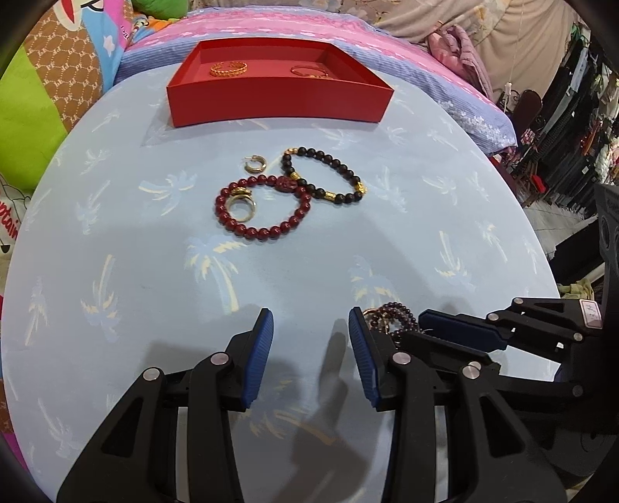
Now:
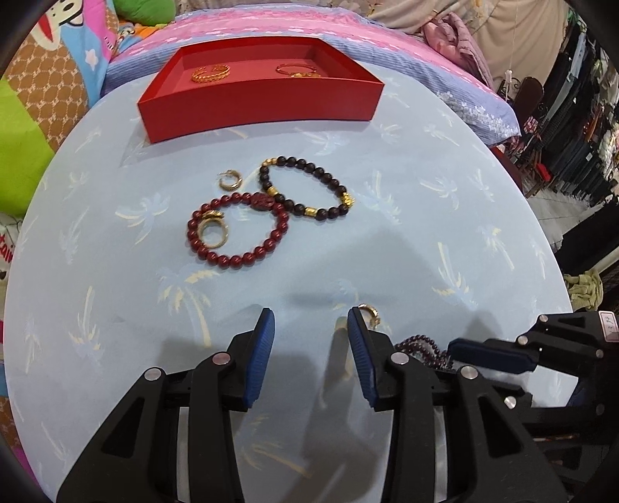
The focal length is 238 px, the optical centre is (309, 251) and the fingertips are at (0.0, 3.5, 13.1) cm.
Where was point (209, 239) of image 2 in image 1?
[236, 214]
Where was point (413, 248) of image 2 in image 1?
[418, 233]
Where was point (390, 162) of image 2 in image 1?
[397, 160]
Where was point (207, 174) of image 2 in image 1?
[231, 158]
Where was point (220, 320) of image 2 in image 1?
[247, 287]
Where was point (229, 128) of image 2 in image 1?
[249, 119]
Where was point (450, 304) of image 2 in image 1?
[451, 284]
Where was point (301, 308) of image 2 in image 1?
[323, 278]
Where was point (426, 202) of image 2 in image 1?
[429, 196]
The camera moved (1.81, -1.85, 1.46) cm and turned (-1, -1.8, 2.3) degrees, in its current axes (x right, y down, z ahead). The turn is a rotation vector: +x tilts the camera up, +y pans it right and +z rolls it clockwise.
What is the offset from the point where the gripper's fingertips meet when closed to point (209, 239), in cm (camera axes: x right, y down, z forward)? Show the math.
In image 1: (236, 214)
Lens distortion: too large to triangulate
Depth by eye ≈ 14.3 cm
Right of the camera ≈ -6.4 cm
Down from the camera ≈ -0.8 cm
From the fingertips = (right, down, depth) − fingertips = (-6.4, -0.8, 14.3) − (0.0, 3.5, 13.1) = (-6.4, -4.3, 1.2) cm
If I closed now, would that point be between the fingertips? no
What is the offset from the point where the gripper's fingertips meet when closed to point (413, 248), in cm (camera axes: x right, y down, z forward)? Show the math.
In image 1: (418, 233)
Lens distortion: too large to triangulate
Depth by eye ≈ 16.1 cm
Right of the camera ≈ 7.5 cm
Down from the camera ≈ -0.2 cm
From the fingertips = (right, down, depth) − fingertips = (7.5, -0.2, 16.1) − (0.0, 3.5, 13.1) = (7.5, -3.7, 3.0) cm
If I closed now, would that point be between the fingertips? no
